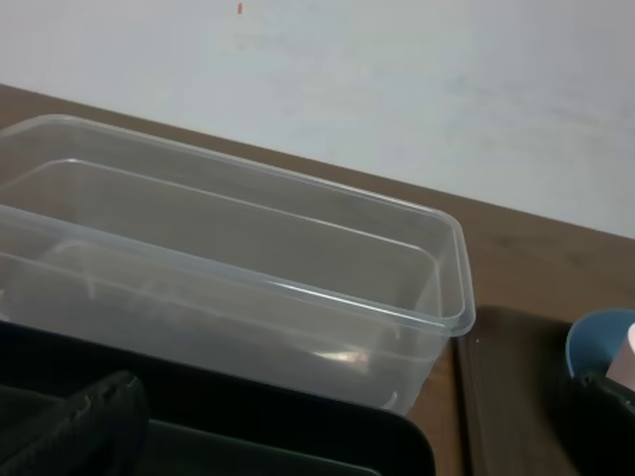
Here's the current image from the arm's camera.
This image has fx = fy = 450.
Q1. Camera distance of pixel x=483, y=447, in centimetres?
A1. Approximately 27.7 cm.

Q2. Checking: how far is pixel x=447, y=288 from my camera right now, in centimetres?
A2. 28.3 cm.

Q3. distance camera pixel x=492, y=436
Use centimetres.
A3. About 28.5 cm.

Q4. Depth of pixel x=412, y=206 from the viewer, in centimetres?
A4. I'd say 32.4 cm.

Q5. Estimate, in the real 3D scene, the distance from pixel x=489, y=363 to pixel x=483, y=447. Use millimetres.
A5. roughly 77 mm

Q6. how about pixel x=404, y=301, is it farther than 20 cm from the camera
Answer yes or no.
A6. yes

